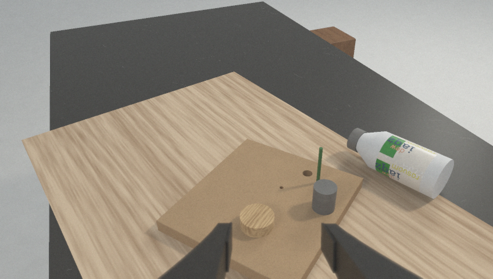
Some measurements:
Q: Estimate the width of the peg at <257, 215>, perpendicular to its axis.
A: 0.036 meters
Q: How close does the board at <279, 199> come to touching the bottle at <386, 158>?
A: 0.025 meters
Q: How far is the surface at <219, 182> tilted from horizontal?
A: 0°
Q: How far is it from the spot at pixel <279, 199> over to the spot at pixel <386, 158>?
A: 0.140 meters
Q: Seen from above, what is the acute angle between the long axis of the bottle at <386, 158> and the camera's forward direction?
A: 43°
